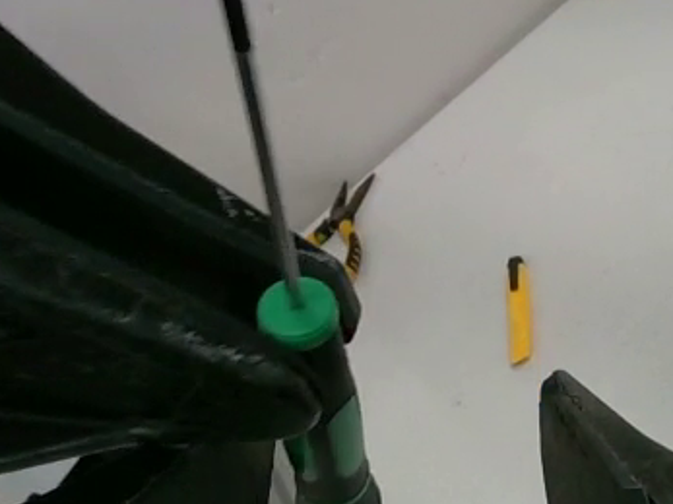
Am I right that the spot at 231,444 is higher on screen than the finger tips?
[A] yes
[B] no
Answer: B
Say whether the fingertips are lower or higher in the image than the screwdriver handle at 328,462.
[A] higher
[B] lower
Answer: A
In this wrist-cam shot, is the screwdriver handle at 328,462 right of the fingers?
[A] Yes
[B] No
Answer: B
